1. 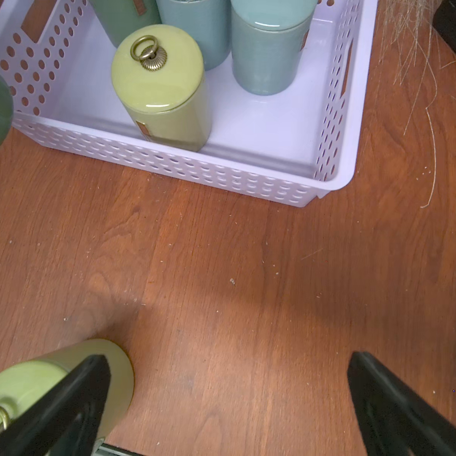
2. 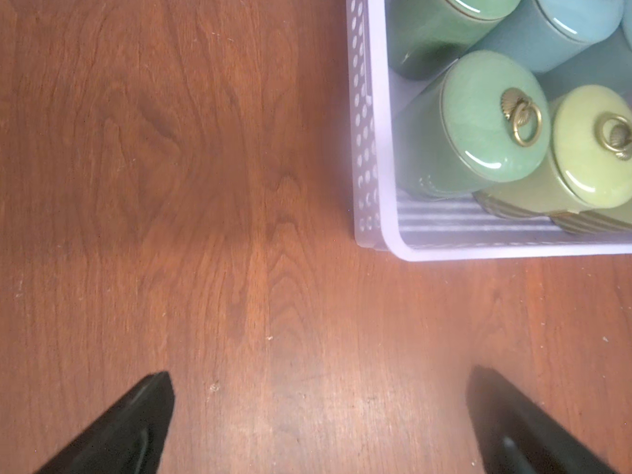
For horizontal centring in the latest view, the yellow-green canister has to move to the left.
